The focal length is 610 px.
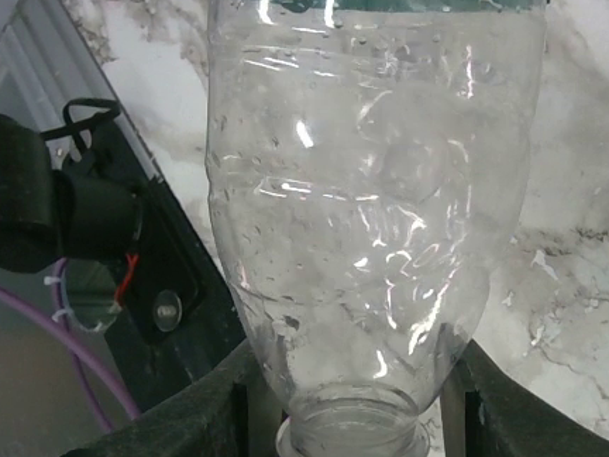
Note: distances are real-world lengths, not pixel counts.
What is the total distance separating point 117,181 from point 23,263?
0.368 feet

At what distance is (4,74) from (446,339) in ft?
2.173

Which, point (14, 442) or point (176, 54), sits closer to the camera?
point (176, 54)

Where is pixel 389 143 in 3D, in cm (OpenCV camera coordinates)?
(1.2, -1.2, 8.7)

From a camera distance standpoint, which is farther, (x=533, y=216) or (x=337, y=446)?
(x=533, y=216)

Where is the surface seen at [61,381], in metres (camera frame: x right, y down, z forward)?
(-0.204, 0.131, 0.545)

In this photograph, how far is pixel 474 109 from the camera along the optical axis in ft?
0.291

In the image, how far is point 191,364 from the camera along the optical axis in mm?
449

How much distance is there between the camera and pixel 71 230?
1.430 ft

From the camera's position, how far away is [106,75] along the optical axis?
0.550 meters

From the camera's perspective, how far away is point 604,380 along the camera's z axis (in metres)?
0.273

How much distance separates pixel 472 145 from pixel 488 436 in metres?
0.042

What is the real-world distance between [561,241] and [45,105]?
49.3 cm

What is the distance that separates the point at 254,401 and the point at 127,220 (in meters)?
0.394

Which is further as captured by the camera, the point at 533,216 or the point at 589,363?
the point at 533,216

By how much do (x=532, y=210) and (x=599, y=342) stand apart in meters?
0.074

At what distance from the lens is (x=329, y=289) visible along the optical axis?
0.094 metres

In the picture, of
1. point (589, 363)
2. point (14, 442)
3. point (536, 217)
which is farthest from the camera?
point (14, 442)

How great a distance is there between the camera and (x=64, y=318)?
55.0cm

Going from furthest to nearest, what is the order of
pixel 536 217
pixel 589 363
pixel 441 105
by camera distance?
pixel 536 217 > pixel 589 363 > pixel 441 105

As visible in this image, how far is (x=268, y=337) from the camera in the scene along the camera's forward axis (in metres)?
0.105

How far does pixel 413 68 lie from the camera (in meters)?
0.086

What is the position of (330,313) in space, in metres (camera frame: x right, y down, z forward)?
(0.004, 0.013, 0.095)
